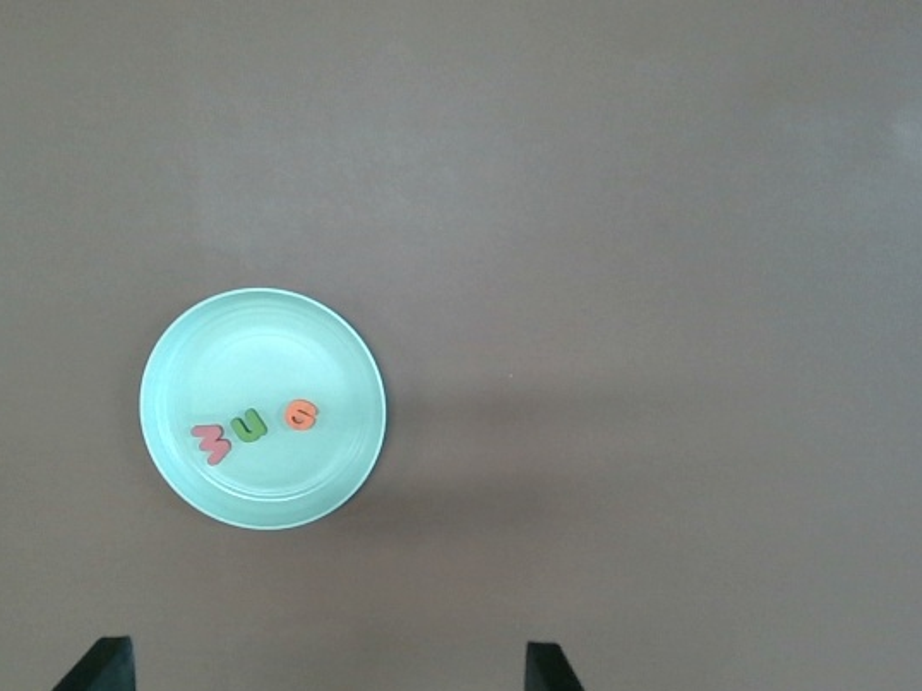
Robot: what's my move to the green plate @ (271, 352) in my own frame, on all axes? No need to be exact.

Left 7 centimeters, up 7 centimeters, forward 39 centimeters.

